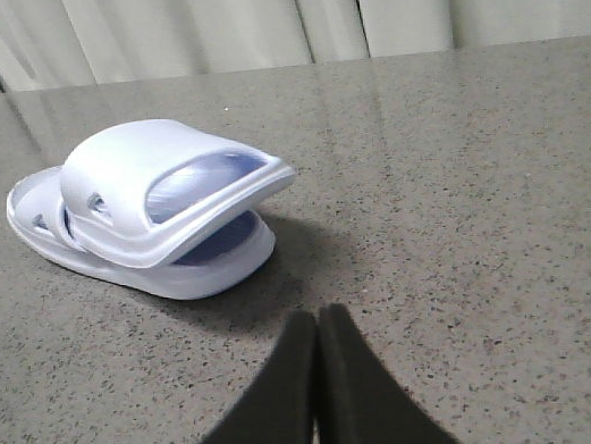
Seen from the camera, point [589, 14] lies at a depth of 51cm.
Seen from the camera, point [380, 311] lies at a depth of 29cm.
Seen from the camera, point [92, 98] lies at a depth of 79cm.
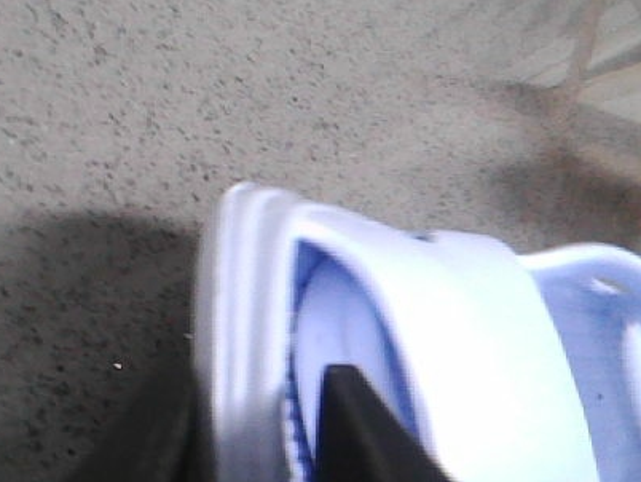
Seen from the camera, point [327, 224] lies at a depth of 16cm.
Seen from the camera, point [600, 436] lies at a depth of 23cm.
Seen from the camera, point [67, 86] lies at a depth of 23cm.
